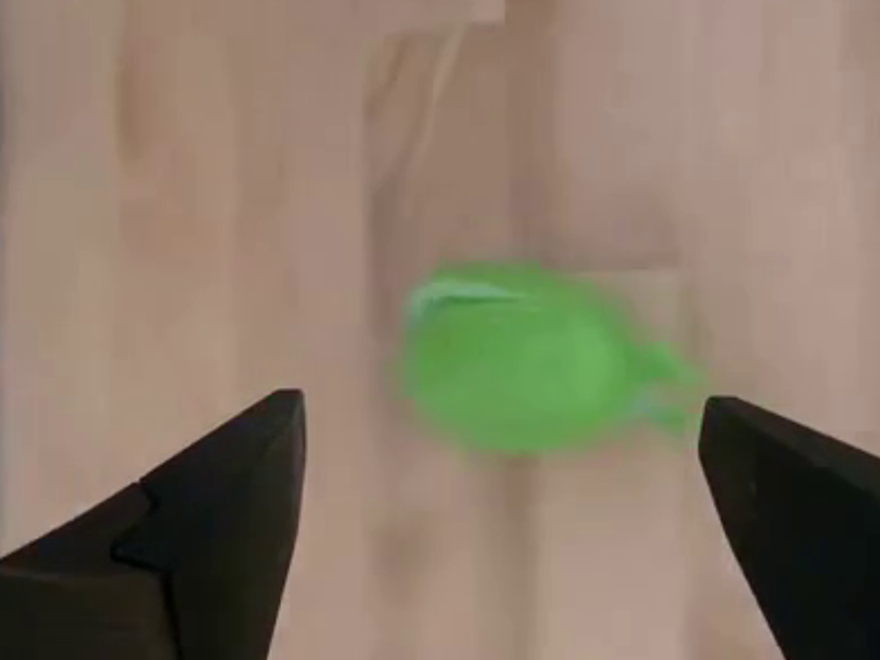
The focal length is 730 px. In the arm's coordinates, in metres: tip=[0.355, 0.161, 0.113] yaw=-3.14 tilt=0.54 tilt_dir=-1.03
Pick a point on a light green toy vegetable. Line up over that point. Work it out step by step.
Light green toy vegetable: at (535, 373)
Where the gripper would land: (557, 408)
Error right in the image ≈ -0.005 m
Error up in the image ≈ 0.008 m
Image right, in the arm's axes = (cos(yaw), sin(yaw)) = (cos(-3.14), sin(-3.14)) = (-1.000, -0.002)
Image up, in the arm's axes = (-sin(yaw), cos(yaw)) = (0.002, -1.000)
Move = error right · image right + error up · image up = -0.005 · (-1.000, -0.002) + 0.008 · (0.002, -1.000) = (0.005, -0.008) m
Target = tip + move = (0.355, 0.161) + (0.005, -0.008) = (0.360, 0.153) m
Distance to move = √(0.005² + (-0.008)²) = 0.009 m
Already lined up (within 0.02 m)? 0.009 < 0.02, so yes
